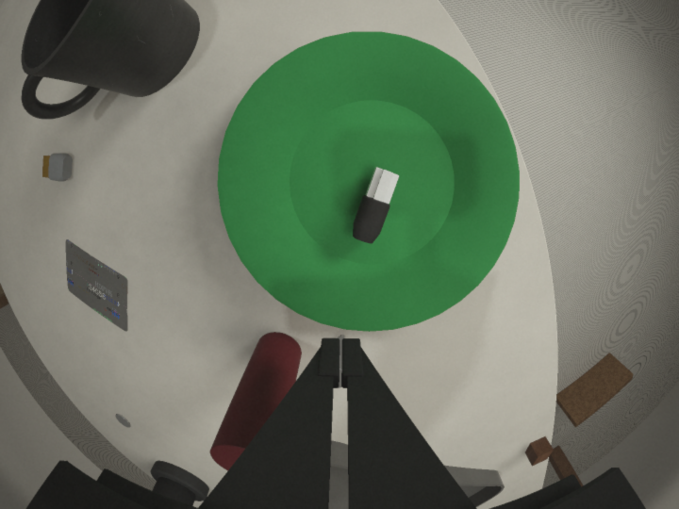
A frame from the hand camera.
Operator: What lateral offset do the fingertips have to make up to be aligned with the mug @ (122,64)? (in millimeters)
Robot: Estimate: 106 millimeters left.
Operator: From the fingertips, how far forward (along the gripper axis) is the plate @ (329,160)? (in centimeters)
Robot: That'd be 4.8 centimeters.
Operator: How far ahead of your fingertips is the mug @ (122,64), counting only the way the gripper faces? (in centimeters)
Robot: Something like 0.7 centimeters.
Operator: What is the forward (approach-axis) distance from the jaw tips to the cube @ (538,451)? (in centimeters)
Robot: Approx. 3.8 centimeters.
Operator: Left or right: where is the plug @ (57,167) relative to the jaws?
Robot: Should be left.
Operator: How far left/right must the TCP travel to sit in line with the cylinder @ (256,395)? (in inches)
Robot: Best guess: 1.6 inches left.
